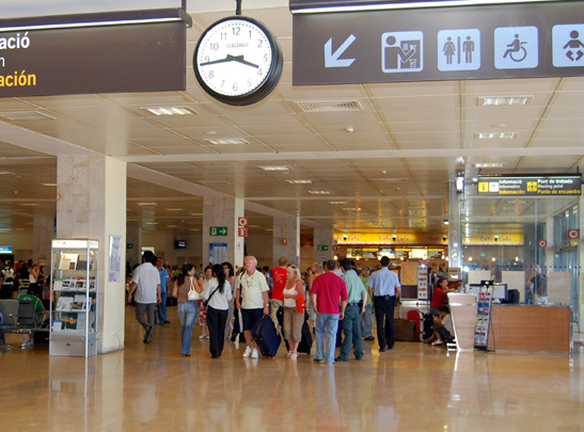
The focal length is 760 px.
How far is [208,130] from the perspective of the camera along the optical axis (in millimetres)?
10317

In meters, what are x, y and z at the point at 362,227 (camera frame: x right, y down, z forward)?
(3.15, 0.53, 34.30)

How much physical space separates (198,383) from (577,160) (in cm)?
771

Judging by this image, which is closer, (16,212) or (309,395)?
(309,395)

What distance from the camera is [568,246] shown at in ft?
58.7

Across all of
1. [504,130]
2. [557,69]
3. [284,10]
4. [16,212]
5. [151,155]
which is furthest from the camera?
[16,212]

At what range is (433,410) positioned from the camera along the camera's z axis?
297 inches

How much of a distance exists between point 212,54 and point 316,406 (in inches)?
169

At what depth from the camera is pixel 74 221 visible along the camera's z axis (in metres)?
12.5

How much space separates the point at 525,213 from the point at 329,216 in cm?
1202

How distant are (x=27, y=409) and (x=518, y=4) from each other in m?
5.71

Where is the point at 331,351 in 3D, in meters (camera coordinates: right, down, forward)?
(0.58, 1.99, 11.10)

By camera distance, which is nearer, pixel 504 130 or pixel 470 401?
pixel 470 401

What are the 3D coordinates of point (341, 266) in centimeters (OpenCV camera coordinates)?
(78, 80, 1212)

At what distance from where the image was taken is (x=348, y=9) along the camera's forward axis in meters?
4.33

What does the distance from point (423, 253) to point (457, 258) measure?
28584 mm

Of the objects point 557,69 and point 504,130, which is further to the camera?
point 504,130

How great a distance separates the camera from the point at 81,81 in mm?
4658

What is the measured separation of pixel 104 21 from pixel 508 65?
2406 millimetres

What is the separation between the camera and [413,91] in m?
7.79

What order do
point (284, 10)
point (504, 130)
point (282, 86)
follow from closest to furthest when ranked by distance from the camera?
point (284, 10)
point (282, 86)
point (504, 130)

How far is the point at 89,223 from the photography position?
12400 mm

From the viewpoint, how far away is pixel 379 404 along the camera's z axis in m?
7.79
